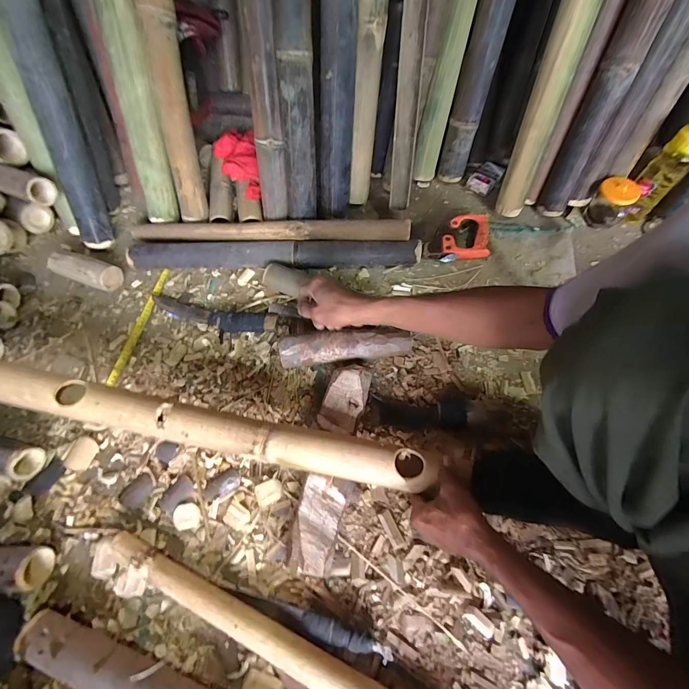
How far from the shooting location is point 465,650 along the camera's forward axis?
480 mm

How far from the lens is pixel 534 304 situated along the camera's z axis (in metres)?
0.413

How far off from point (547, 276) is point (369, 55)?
0.577m

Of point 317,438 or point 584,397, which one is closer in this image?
point 584,397

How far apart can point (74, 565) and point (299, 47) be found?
931mm

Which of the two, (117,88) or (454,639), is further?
(117,88)

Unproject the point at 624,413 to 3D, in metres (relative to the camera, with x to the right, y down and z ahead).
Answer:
(0.159, 0.039, 0.193)

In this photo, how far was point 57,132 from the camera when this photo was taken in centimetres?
65.2

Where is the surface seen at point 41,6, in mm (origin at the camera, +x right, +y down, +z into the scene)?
(-516, -575, 581)

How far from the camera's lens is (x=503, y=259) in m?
0.763

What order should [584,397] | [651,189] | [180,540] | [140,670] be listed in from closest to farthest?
[584,397]
[140,670]
[180,540]
[651,189]

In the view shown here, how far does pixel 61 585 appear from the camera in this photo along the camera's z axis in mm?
536

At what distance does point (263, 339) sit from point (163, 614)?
0.469 m

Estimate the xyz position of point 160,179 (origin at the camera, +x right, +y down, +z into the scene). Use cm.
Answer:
(-40.6, -36.3, 75.2)

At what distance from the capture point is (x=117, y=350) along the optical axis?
0.711 metres

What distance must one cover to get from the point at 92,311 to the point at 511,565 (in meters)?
0.881

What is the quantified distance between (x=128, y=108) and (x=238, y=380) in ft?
1.891

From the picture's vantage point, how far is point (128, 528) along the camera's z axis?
564 millimetres

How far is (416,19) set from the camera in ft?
1.917

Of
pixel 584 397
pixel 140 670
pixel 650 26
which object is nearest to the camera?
pixel 584 397

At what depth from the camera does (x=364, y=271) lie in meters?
0.777

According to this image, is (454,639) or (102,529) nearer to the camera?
(454,639)

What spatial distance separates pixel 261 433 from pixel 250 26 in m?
0.666
